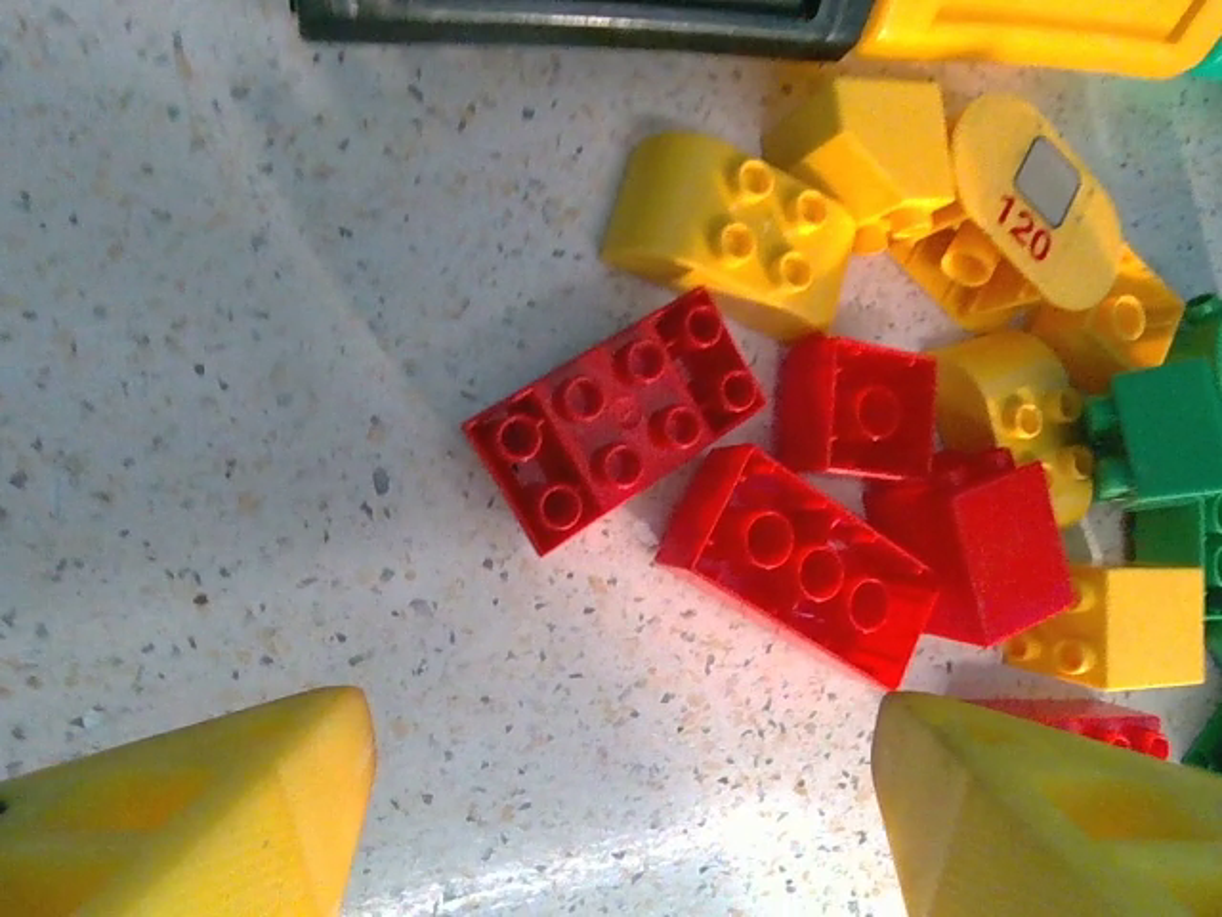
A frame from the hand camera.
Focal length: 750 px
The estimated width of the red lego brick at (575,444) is 3 centimeters.
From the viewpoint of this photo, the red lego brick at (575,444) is 15 centimeters away.
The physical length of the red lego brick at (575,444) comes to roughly 6 centimeters.
